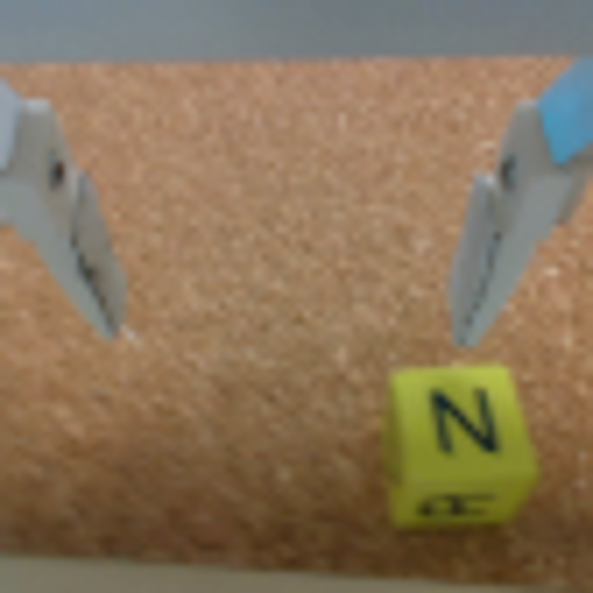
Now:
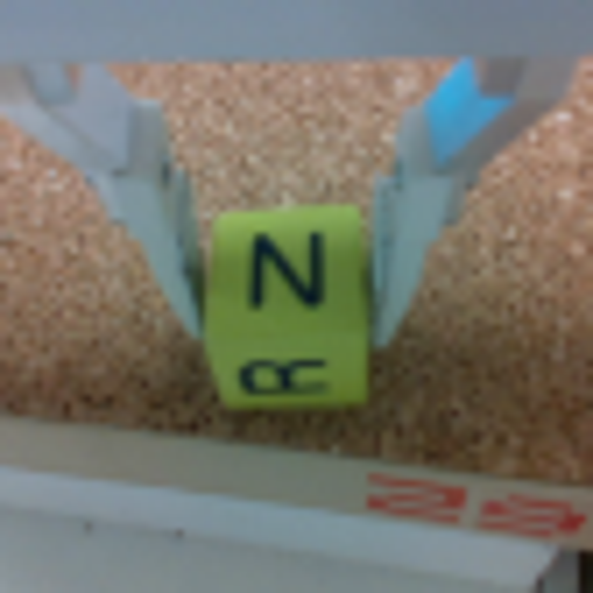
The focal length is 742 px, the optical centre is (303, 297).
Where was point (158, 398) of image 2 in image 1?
[269, 541]
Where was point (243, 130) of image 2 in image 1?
[292, 285]
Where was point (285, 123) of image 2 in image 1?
[327, 278]
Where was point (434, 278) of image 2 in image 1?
hidden
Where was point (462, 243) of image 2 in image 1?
hidden
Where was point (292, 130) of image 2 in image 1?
[335, 285]
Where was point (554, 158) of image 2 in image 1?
[552, 309]
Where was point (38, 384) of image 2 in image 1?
[160, 535]
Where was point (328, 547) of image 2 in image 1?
out of view
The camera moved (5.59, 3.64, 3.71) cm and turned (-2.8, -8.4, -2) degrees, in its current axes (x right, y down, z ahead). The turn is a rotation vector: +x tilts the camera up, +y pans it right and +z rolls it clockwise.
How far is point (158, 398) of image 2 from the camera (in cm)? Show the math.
Match in image 1: (269, 541)
Lens distortion: small
Without the rotation = (269, 541) rotated by (2.8, 8.4, 2) degrees = (370, 503)
Disparity in x = 370 - 158 = 212 px
Pixels from centre = 370 - 303 = 67 px
Depth = (focal length * move right - pixels from centre * move ahead) / disparity = (742 * 5.59 - 67 * 3.71) / 212 = (4147.78 - 248.57) / 212 = 3899.21 / 212 = 18.4 cm
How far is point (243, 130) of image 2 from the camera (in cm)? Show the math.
Match in image 1: (292, 285)
Lens distortion: small
Without the rotation = (292, 285) rotated by (2.8, 8.4, 2) degrees = (403, 250)
Disparity in x = 403 - 243 = 160 px
Pixels from centre = 403 - 303 = 100 px
Depth = (focal length * move right - pixels from centre * move ahead) / disparity = (742 * 5.59 - 100 * 3.71) / 160 = (4147.78 - 371) / 160 = 3776.78 / 160 = 23.6 cm
